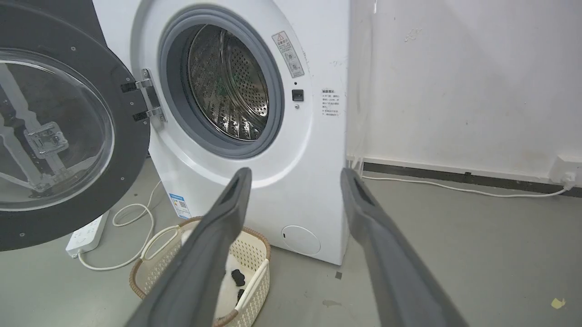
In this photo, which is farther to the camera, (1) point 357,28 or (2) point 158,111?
(2) point 158,111

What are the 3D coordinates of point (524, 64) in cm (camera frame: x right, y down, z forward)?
(71.4, -29.3, 64.0)

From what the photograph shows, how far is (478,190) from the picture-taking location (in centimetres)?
83.6

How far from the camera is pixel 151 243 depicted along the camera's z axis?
55.2 centimetres

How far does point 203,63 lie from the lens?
59.1cm

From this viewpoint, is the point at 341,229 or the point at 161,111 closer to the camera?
the point at 341,229

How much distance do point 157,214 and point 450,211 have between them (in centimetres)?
111.2

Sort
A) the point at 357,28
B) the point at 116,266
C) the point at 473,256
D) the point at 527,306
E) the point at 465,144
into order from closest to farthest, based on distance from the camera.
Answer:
the point at 357,28 → the point at 527,306 → the point at 473,256 → the point at 116,266 → the point at 465,144

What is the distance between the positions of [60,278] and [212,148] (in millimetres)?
672

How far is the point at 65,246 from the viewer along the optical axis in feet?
2.623

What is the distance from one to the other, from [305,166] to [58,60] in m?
0.535

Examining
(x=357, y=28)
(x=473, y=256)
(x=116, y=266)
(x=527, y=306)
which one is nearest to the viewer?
(x=357, y=28)

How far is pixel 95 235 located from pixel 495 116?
1476mm

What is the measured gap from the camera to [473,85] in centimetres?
72.2

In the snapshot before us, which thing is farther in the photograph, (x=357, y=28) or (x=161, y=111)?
(x=161, y=111)

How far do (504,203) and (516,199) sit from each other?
5.5 cm

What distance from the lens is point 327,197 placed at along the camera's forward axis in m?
0.499

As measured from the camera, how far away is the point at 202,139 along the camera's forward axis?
60.5 centimetres

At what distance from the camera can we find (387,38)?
2.494 ft

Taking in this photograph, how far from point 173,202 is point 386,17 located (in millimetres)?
966

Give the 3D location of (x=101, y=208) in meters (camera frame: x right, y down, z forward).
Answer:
(-0.456, 0.116, 0.532)

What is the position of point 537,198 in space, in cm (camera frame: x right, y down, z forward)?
(89.3, 13.6, 76.1)

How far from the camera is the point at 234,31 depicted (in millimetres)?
417
